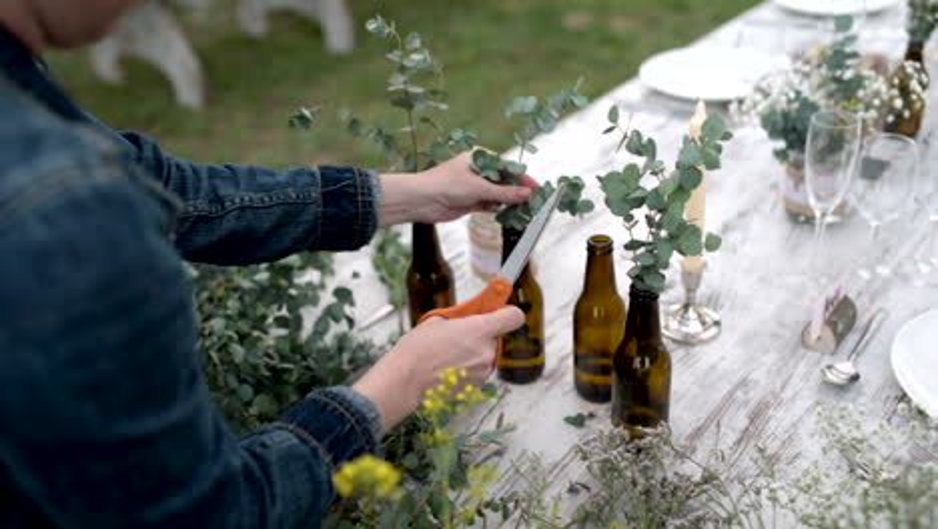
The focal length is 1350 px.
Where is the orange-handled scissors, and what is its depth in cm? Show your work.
Pixel: (506, 273)
Endpoints: (421, 321), (562, 187)
Apparent span = sqrt((562 - 421)^2 + (321 - 187)^2) = 195 px
Physical span: about 21.6 cm
Distance = focal length * physical span / apparent span = 1350 * 21.6 / 195 = 149.5 cm
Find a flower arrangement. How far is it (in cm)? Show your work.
Pixel: (830, 91)
Endpoints: (736, 115), (922, 71)
Apparent span = sqrt((922 - 736)^2 + (115 - 71)^2) = 191 px
Physical span: about 28.6 cm
Distance = focal length * physical span / apparent span = 1350 * 28.6 / 191 = 202.1 cm
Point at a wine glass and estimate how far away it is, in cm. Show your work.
Pixel: (828, 167)
Endpoints: (812, 267), (838, 111)
Apparent span = sqrt((838 - 812)^2 + (267 - 111)^2) = 158 px
Physical span: about 21.5 cm
Distance = focal length * physical span / apparent span = 1350 * 21.5 / 158 = 183.7 cm
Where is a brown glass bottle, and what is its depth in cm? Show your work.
Pixel: (598, 323)
Endpoints: (592, 401), (602, 235)
Apparent span = sqrt((602 - 592)^2 + (401 - 235)^2) = 166 px
Physical span: about 21.0 cm
Distance = focal length * physical span / apparent span = 1350 * 21.0 / 166 = 170.8 cm
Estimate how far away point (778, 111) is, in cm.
195.0
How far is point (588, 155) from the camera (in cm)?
225.6
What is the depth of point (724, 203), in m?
2.080
